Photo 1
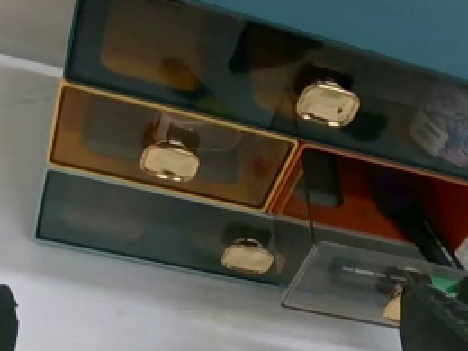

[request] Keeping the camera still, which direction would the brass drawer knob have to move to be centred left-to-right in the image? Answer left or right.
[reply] Left.
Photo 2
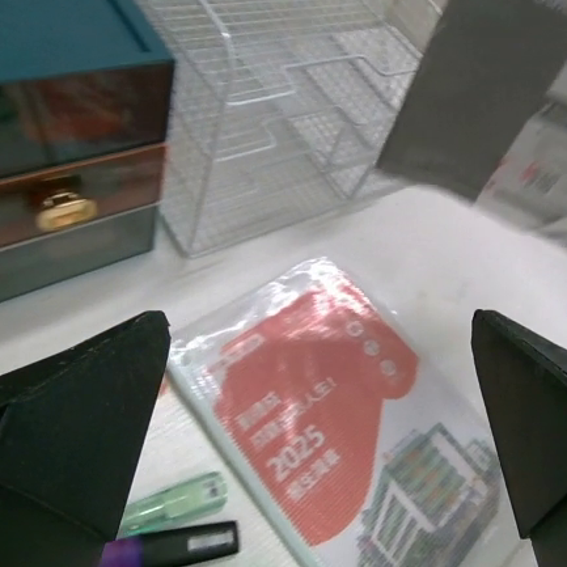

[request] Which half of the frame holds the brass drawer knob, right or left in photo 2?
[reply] Left.
